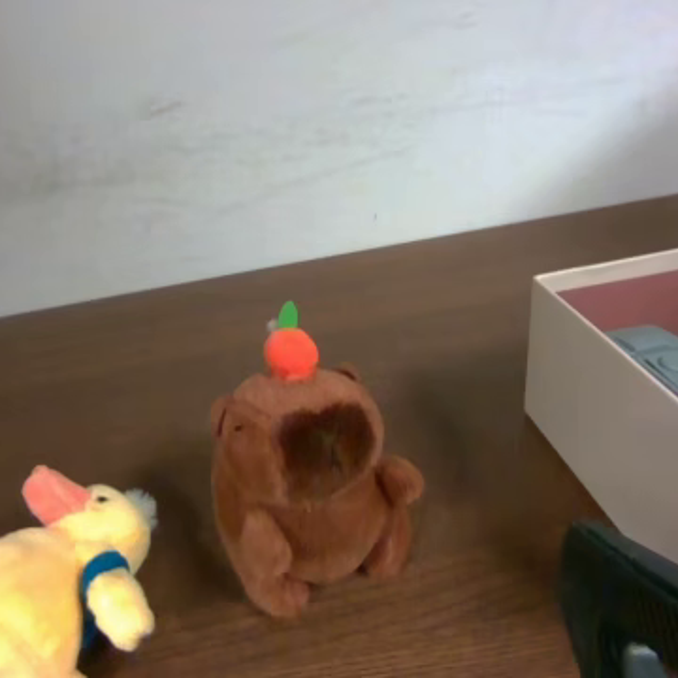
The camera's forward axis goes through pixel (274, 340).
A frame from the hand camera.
Find the brown plush in the camera frame (x right, y down, z forward) and report its coordinates in cm. -> (1.7, 6.3, 24.7)
Where would the orange tuft be in the camera's coordinate system (x right, y down, z forward)? Give x, y, z in cm. -> (0.7, 0.3, 24.7)
